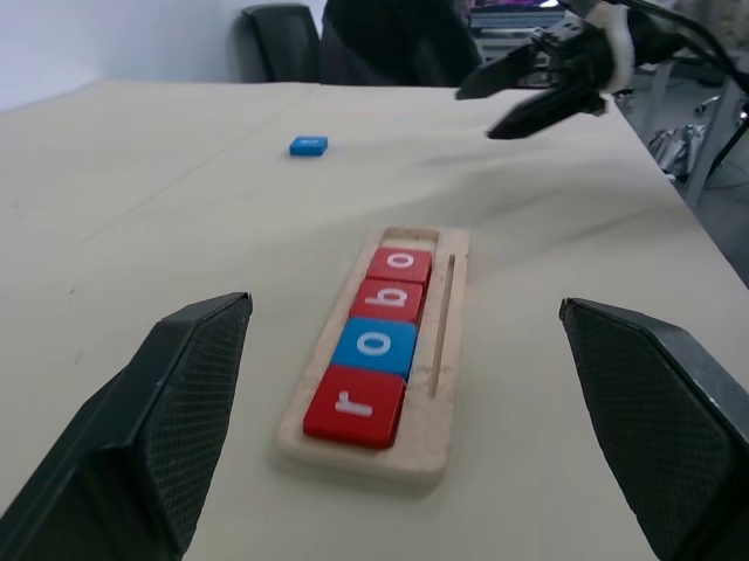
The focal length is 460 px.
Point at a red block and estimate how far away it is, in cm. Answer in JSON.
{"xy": [355, 408], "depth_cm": 15.6}
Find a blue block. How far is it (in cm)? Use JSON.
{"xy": [378, 345], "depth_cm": 18.3}
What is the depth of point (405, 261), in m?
0.241
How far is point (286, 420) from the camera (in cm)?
16.1
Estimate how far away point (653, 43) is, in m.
0.301
